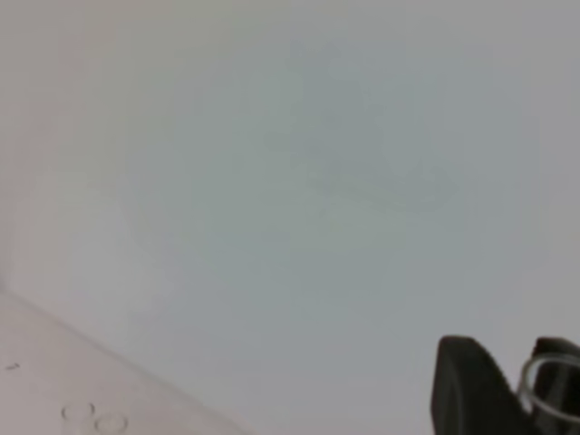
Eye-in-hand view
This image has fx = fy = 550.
Give me the depth of the spot at column 479, row 29. A rough figure will do. Use a full sentence. Along the camera's viewing axis, the spot at column 479, row 29 is 33 cm out.
Give me the depth of the spot at column 132, row 55. A rough figure will do. Use a full sentence. Along the camera's viewing axis, the spot at column 132, row 55 is 48 cm out.
Give me the depth of the spot at column 399, row 391. A rough figure will do. Use a full sentence. Along the camera's viewing axis, the spot at column 399, row 391 is 42 cm out.
Give me the depth of the spot at column 303, row 370. A rough figure will do. Use a full sentence. Along the camera's viewing axis, the spot at column 303, row 370 is 47 cm out.
Give me the depth of the spot at column 453, row 280. A rough figure will do. Use a full sentence. Along the camera's viewing axis, the spot at column 453, row 280 is 38 cm out.
Give me the depth of the spot at column 505, row 84. A rough figure will do. Use a full sentence. Along the camera's viewing axis, the spot at column 505, row 84 is 33 cm out.
Along the viewing direction, how far away is the spot at column 368, row 162? A rough figure will do. Use a full sentence. The spot at column 368, row 162 sits 39 cm from the camera.
